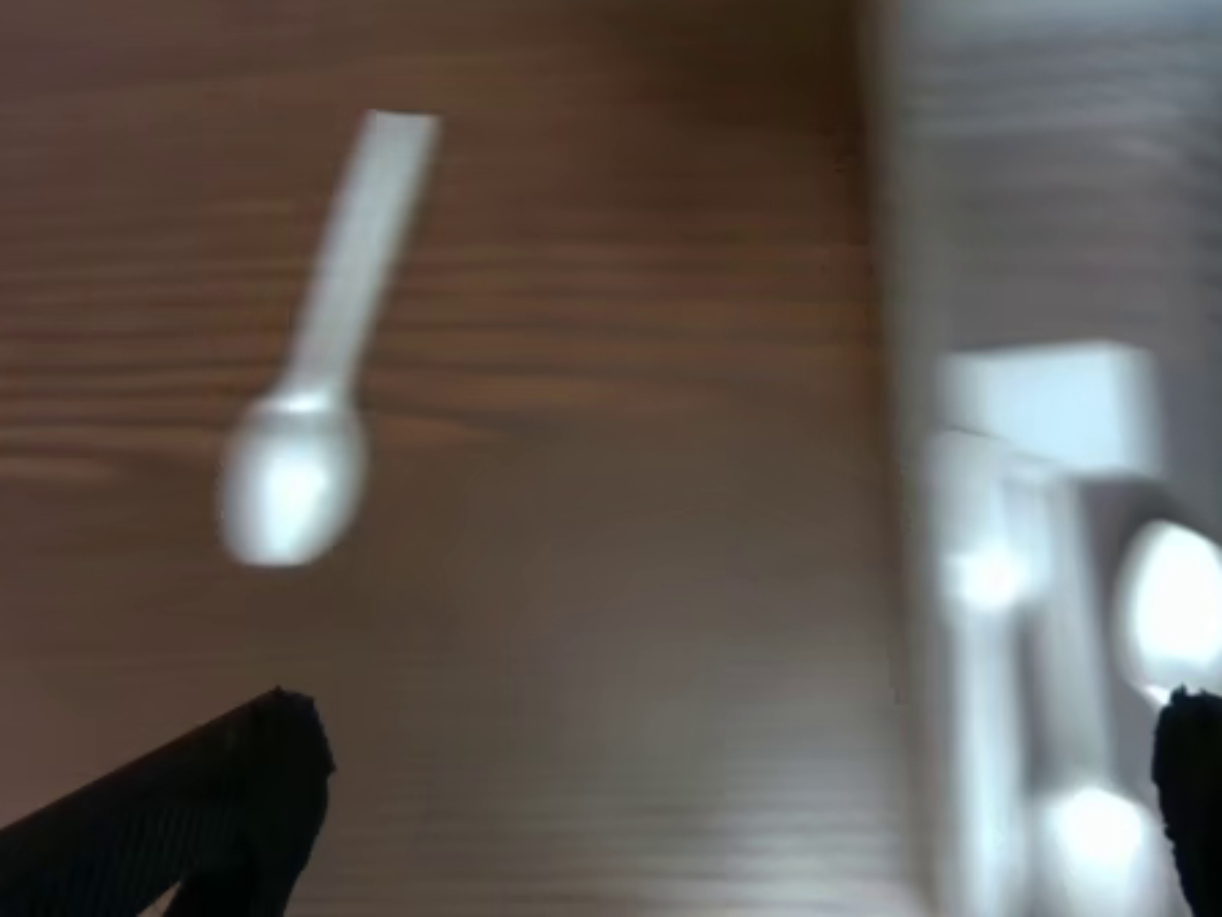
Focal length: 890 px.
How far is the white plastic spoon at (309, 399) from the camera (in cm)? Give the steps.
True size ≈ 16.5 cm
Edges: (274, 563), (371, 112)
Size in the image = √((371 - 274)² + (563 - 112)²) = 461 px
Depth = focal length × true size / size in the image = 890 × 16.5 / 461 = 31.9 cm
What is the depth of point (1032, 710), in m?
0.306
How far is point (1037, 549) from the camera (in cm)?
30.7
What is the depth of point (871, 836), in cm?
30.8
